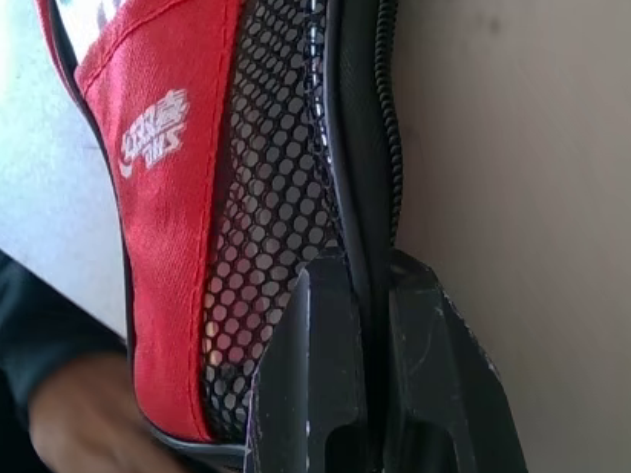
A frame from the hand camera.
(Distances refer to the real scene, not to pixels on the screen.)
**Question:** Can you measure the point at (x=259, y=71) to the point at (x=281, y=251)? Answer in a sentence.
**Answer:** That's roughly 4.0cm.

**Question:** Does the camera see the point at (x=259, y=71) at a greater distance than the point at (x=630, y=130)? True or false?
**Answer:** True.

**Question:** I need to know which is nearer the camera, the point at (x=163, y=227) or the point at (x=363, y=227). Tell me briefly.
**Answer:** The point at (x=363, y=227), it seems.

**Question:** camera to the point at (x=281, y=251) longer than camera to the point at (x=593, y=109)? True or false?
**Answer:** True.

